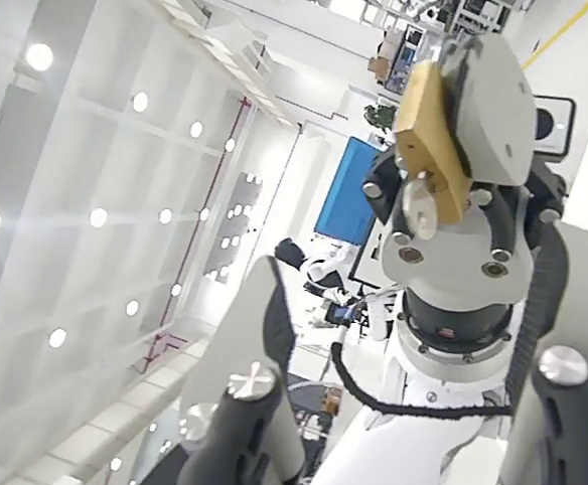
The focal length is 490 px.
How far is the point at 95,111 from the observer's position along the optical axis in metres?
5.393

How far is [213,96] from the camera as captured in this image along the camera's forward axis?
7.144 metres

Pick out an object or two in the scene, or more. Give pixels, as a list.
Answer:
- silver key [420,209]

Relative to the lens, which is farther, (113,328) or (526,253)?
(113,328)

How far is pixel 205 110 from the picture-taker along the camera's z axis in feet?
23.219

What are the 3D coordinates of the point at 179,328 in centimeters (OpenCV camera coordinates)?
(-174.2, 130.7, 792.6)

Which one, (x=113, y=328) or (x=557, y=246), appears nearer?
(x=557, y=246)

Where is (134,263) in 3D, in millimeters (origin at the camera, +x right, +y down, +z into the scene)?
(-2103, 233, 6891)

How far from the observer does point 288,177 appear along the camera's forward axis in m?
7.329

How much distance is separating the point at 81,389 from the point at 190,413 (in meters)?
7.477

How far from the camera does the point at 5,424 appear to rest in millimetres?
5736

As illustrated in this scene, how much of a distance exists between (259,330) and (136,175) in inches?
259.32

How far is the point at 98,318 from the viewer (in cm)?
665.2

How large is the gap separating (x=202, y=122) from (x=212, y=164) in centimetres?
67.4

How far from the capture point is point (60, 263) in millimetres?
5653

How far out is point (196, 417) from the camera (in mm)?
100

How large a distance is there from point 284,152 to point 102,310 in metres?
3.362

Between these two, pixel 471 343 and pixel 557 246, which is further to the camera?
pixel 471 343
